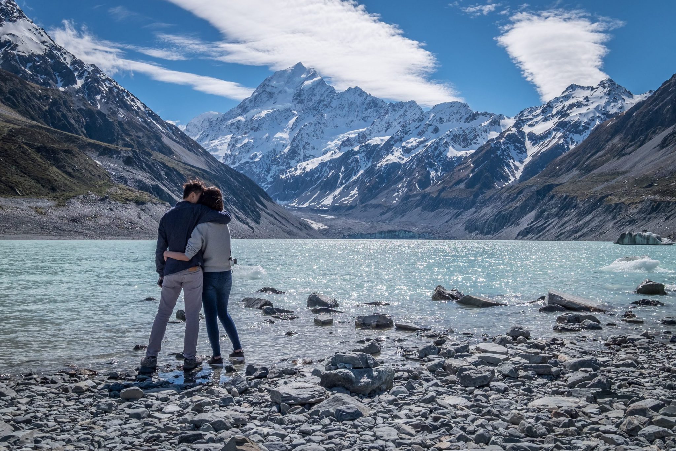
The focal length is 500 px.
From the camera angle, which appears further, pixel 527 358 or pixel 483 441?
pixel 527 358

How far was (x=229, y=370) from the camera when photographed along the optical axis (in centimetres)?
1211

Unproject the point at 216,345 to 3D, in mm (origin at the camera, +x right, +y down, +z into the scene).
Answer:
(-3037, 3012, 12453)

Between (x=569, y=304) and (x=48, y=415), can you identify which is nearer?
(x=48, y=415)

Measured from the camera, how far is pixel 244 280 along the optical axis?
43.2 meters

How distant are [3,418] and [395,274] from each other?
144 ft

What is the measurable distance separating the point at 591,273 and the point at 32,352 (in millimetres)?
50506

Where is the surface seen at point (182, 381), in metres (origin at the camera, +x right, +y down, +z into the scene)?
(-3.50, 3.50, 11.20)

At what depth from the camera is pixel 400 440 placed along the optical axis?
7.68 m

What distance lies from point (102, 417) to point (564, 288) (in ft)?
116

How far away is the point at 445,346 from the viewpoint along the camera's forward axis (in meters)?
15.6

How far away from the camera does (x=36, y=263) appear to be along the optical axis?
5444 cm

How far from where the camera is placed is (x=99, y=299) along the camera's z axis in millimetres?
26938

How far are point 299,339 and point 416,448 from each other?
9.99 m

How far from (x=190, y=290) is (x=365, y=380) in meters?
4.48

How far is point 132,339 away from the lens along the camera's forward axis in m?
16.3

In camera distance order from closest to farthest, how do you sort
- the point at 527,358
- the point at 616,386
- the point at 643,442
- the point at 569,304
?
1. the point at 643,442
2. the point at 616,386
3. the point at 527,358
4. the point at 569,304

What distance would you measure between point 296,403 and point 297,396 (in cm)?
16

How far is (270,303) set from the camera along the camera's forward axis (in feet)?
84.1

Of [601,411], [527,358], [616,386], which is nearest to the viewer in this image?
[601,411]

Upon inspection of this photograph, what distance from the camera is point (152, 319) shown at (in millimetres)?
20750

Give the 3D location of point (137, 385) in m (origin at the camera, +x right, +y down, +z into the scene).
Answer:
(-4.28, 3.41, 10.59)

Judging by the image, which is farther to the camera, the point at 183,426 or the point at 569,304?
the point at 569,304
